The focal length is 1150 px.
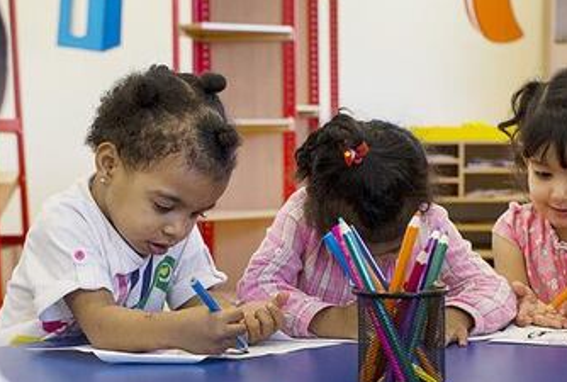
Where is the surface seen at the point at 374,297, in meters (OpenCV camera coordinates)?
(0.08, 0.10, 1.06)

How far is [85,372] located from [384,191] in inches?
21.4

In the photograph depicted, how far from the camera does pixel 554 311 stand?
1578 mm

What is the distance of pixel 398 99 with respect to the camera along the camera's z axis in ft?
20.8

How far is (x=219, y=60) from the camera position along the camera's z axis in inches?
182

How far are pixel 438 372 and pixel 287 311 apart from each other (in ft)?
1.60

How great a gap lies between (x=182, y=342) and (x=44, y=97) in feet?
17.7

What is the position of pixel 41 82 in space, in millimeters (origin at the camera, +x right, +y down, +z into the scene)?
(-1346, -600, 6509)

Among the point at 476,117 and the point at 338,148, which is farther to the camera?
the point at 476,117

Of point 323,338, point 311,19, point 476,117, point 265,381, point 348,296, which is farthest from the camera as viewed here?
point 476,117

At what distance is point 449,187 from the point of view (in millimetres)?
5689

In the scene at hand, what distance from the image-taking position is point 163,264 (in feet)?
5.44

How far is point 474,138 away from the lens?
564cm

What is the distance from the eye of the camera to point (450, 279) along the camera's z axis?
5.41 ft

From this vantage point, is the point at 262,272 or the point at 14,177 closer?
the point at 262,272

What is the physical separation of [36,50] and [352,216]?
513 cm

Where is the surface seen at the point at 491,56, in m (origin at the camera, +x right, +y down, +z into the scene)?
(1.12, -0.71, 6.27)

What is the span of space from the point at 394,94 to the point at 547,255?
4461mm

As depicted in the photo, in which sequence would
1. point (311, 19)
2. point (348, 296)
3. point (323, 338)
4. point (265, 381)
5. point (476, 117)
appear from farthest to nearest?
1. point (476, 117)
2. point (311, 19)
3. point (348, 296)
4. point (323, 338)
5. point (265, 381)

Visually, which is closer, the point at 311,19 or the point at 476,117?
the point at 311,19

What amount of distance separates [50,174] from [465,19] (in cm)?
246

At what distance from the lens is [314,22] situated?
505 centimetres

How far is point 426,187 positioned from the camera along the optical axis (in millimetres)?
1653
